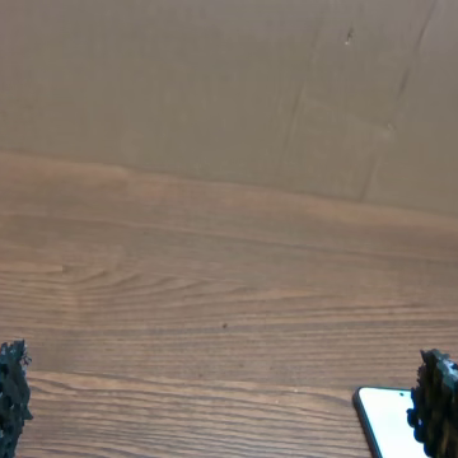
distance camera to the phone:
309 millimetres
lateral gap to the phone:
118 millimetres right
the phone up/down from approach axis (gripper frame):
180 millimetres down
